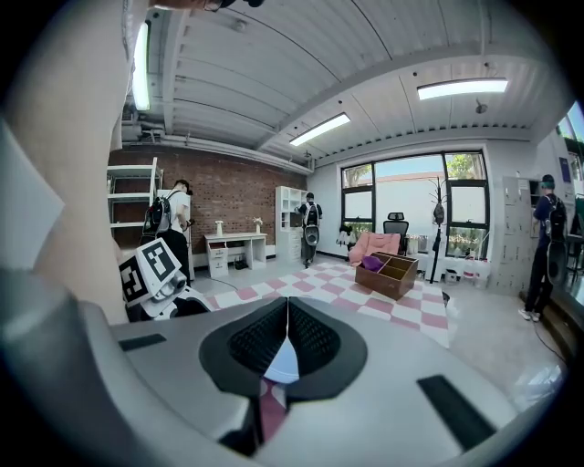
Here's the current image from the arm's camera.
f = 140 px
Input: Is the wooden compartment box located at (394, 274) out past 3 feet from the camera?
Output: no
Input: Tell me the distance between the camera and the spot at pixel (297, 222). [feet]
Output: 13.0 feet
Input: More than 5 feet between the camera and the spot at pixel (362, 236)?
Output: yes
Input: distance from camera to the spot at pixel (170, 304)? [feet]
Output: 0.5 feet
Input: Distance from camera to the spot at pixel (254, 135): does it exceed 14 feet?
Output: no
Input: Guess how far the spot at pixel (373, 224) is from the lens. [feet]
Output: 10.3 feet
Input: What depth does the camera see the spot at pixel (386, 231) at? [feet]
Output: 8.2 feet
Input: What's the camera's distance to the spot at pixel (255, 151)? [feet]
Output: 9.4 feet
